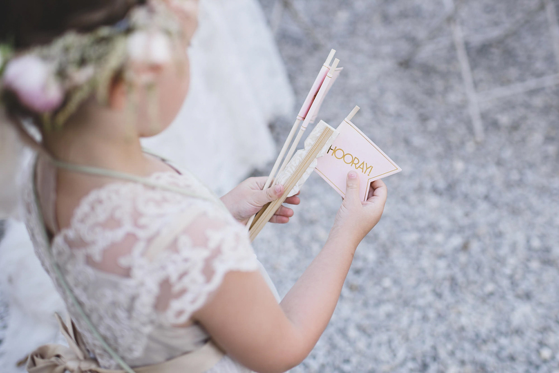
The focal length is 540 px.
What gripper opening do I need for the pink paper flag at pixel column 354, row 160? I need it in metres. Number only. 0.088
